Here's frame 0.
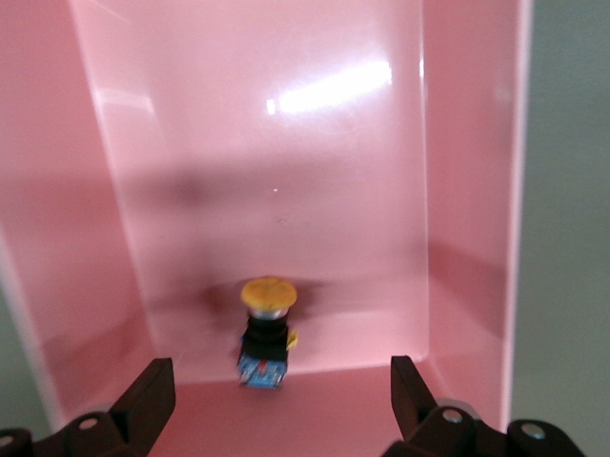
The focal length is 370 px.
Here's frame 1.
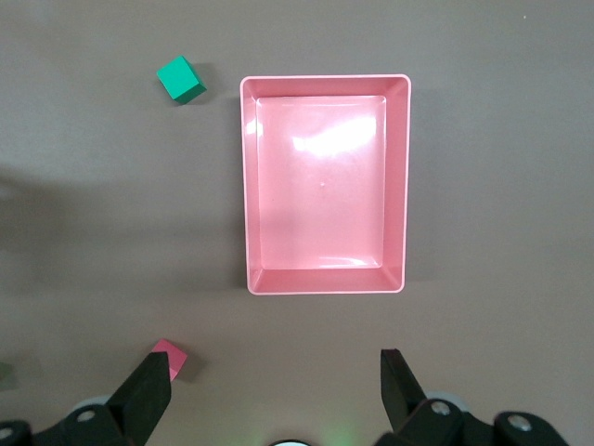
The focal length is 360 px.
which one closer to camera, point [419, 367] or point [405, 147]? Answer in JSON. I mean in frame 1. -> {"estimate": "point [405, 147]"}
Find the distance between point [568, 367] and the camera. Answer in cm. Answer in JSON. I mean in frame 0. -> {"estimate_cm": 30.5}
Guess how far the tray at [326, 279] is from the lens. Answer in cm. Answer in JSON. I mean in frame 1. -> {"estimate_cm": 61.4}
